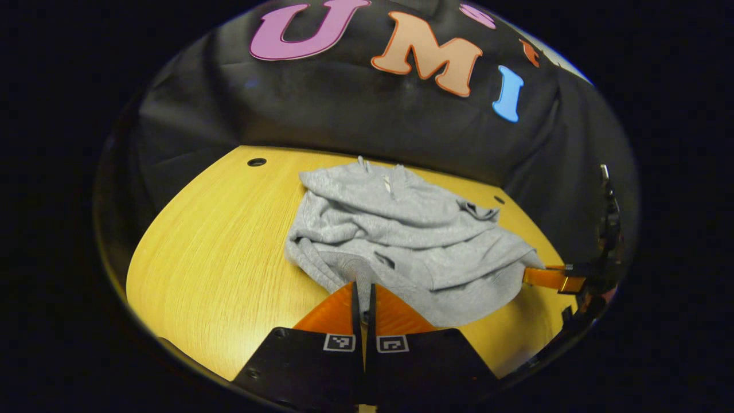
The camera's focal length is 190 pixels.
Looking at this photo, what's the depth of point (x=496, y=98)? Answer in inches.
14.9 in.
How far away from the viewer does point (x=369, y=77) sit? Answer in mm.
357 mm.
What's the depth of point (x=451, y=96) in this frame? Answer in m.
0.394 m.
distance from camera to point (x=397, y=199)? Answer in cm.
36.0 cm.
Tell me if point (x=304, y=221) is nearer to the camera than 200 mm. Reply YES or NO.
NO.
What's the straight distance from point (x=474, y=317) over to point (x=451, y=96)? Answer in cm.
59.0 cm.
